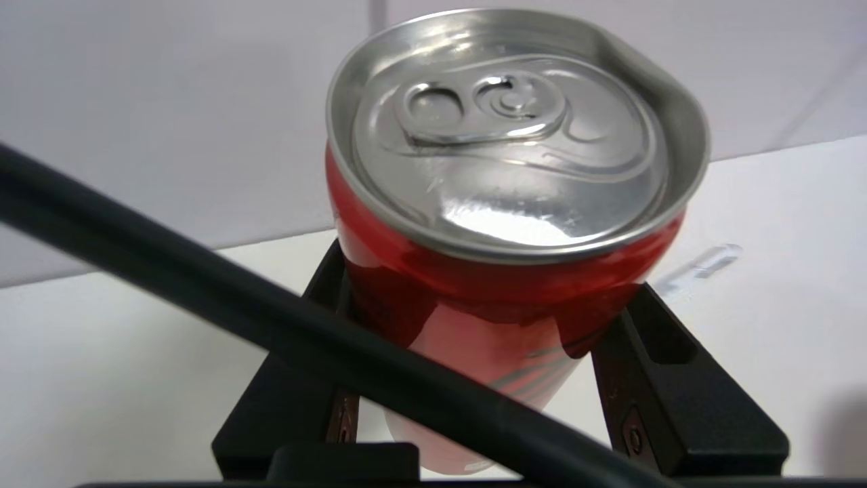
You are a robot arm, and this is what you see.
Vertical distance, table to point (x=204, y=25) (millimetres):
168
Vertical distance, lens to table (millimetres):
267
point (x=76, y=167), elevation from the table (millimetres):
96
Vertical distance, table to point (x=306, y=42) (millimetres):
155
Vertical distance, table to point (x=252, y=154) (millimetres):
88
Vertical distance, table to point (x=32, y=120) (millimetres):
127
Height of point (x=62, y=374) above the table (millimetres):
0
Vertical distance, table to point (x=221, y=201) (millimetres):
52
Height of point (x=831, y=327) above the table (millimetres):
0
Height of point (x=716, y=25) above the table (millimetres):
146
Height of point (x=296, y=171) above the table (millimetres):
69
